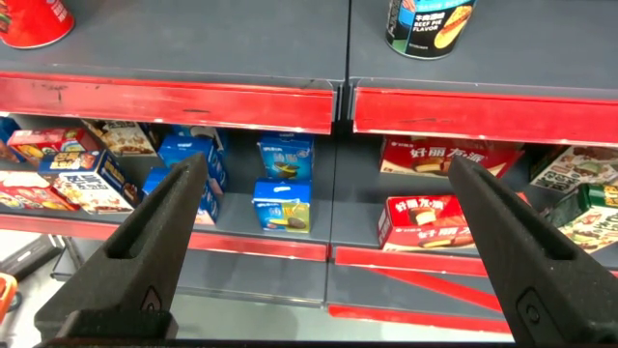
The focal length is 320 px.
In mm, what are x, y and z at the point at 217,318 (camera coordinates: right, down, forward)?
(-303, 489, 1056)

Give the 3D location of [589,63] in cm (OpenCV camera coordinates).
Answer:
(24.9, -9.7, 27.7)

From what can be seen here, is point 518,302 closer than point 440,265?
Yes

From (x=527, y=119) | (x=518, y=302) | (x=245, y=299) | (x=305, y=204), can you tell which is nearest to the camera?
(x=518, y=302)

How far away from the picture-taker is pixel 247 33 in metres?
0.318

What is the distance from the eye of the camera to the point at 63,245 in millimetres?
1138

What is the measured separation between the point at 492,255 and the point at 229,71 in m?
0.258

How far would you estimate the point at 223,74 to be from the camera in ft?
0.937

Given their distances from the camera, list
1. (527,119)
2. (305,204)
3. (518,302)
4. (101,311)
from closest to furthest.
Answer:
(101,311), (518,302), (527,119), (305,204)

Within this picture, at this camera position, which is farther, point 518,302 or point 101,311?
point 518,302

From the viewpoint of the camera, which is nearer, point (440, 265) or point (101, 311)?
point (101, 311)

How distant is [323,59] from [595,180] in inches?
25.66

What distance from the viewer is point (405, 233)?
556 millimetres

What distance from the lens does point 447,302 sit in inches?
37.89

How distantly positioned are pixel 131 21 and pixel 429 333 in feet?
3.760

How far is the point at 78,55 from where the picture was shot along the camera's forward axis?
0.308 metres

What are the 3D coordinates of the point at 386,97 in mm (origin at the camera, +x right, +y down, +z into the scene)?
(68, -65, 271)

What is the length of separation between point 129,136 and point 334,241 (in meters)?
0.506

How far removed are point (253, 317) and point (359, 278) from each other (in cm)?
39.1

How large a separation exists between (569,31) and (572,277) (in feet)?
1.113

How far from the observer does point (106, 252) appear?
0.256 ft

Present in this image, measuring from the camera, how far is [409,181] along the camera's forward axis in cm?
72.1

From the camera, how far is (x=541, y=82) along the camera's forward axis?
0.868 feet
